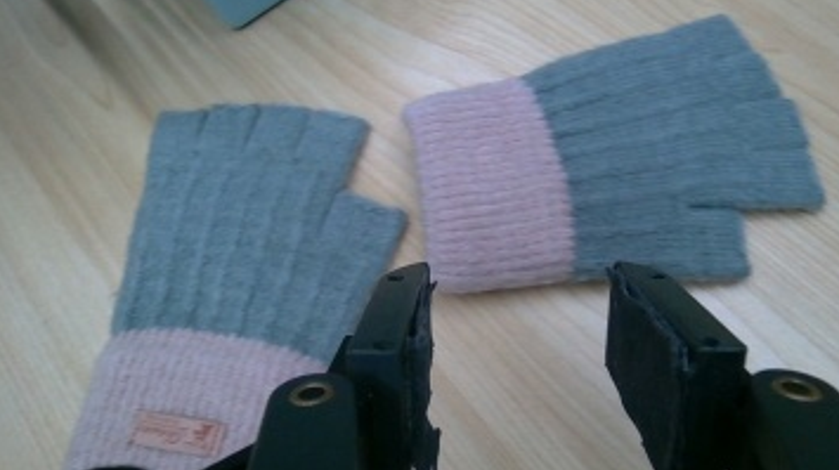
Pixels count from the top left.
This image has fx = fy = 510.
Give me the width of the pink cuff at pixel (497, 201), please. Give it in cm.
=> around 5.1 cm
Distance of the pink cuff at pixel (497, 201) from the lens (cm)?
=> around 18.3 cm
i need the depth for the knitted glove at pixel (596, 161)
Give it in cm.
=> around 19.1 cm
